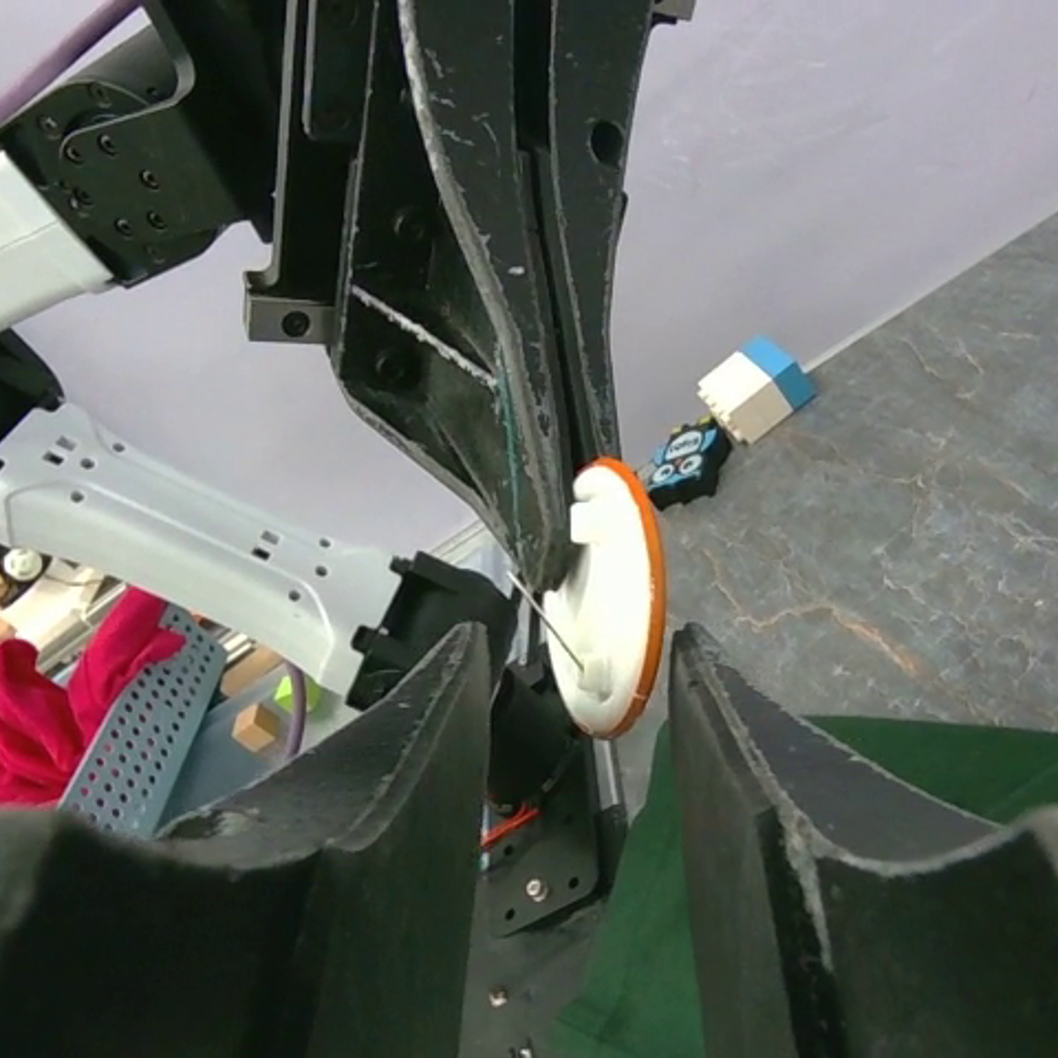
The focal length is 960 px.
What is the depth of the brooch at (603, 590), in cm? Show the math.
Physical span ≈ 4.3 cm
Edges: (603, 457), (603, 737)
Span in the image = 737 - 457 = 280 px
Depth = focal length · physical span / span in the image = 960 · 4.3 / 280 = 14.7 cm
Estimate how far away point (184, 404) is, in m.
0.74
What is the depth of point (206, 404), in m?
0.74
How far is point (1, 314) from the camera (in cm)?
34.7
